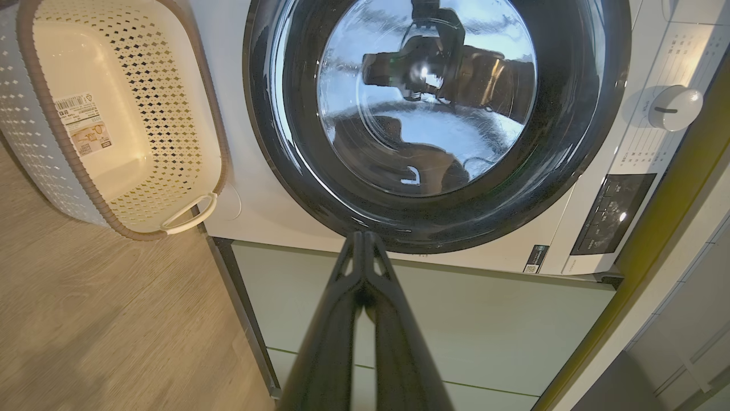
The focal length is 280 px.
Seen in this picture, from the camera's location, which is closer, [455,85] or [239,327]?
[455,85]

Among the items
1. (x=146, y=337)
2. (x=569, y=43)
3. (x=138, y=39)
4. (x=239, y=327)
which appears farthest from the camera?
(x=239, y=327)

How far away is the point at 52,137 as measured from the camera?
259mm

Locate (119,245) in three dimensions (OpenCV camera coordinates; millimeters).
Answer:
(-415, 79, 462)

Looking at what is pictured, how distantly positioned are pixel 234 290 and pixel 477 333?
62.8 cm

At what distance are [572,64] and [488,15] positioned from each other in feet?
0.381

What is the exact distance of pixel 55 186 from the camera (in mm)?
311

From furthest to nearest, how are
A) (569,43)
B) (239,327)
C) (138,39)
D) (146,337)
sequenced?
(239,327)
(146,337)
(138,39)
(569,43)

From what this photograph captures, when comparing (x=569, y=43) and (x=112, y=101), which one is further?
(x=112, y=101)

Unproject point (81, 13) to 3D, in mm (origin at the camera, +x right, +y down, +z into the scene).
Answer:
(-359, -236, 329)

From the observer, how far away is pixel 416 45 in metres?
0.372

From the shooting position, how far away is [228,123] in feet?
1.564

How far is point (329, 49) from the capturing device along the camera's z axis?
39.4cm

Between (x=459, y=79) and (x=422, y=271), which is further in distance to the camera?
(x=422, y=271)

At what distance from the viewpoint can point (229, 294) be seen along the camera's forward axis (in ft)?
2.536

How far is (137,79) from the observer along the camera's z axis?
1.430ft

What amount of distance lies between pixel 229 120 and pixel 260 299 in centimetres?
46.1

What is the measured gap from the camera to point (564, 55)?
32.3 cm

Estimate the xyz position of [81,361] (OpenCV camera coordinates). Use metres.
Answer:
(-0.438, 0.251, 0.407)

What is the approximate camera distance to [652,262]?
0.415 m

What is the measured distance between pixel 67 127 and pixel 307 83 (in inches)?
13.31

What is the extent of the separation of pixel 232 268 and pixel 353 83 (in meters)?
0.543

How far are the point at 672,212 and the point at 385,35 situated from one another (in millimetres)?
482
